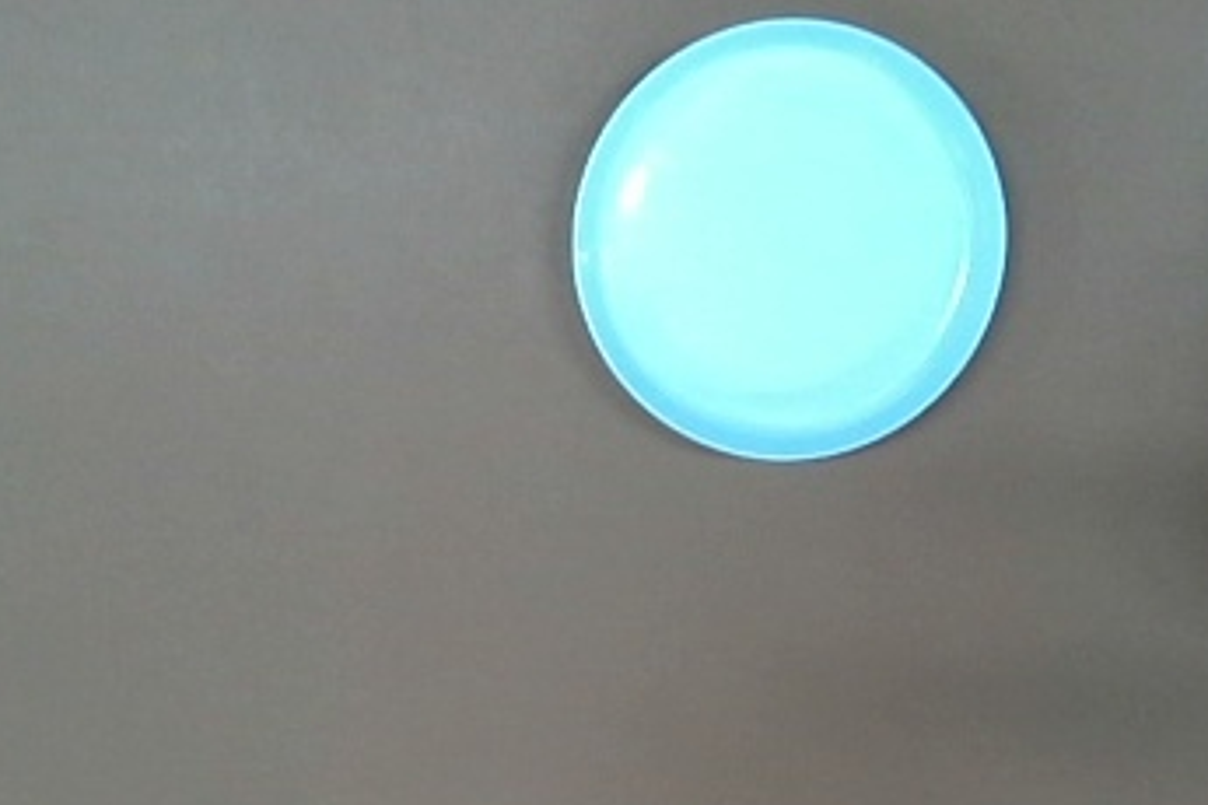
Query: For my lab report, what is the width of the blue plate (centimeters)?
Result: 18.5
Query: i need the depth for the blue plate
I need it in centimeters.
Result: 59.3
